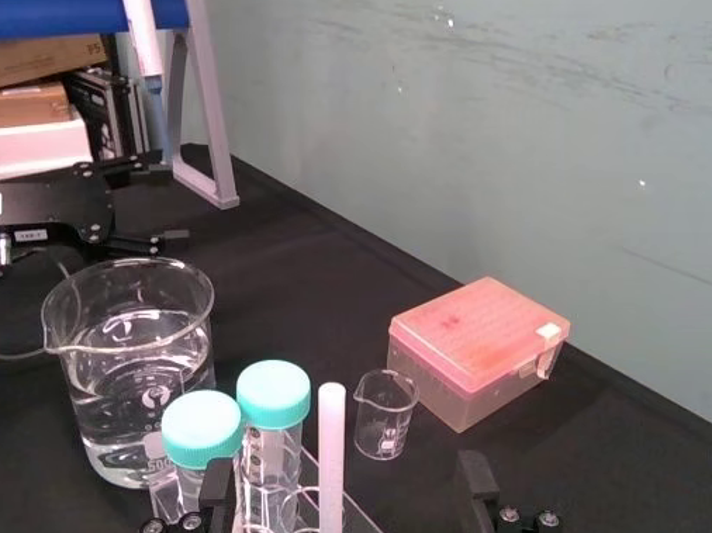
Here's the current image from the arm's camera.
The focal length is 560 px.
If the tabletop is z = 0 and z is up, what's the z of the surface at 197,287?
111mm
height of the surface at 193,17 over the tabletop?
215mm
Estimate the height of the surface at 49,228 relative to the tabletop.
112mm
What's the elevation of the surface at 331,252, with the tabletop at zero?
0mm
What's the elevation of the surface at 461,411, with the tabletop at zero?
22mm
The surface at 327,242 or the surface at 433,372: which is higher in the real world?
the surface at 433,372
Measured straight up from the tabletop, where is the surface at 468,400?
34mm
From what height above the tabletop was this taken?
299mm
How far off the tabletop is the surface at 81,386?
87mm
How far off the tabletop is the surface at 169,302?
92mm
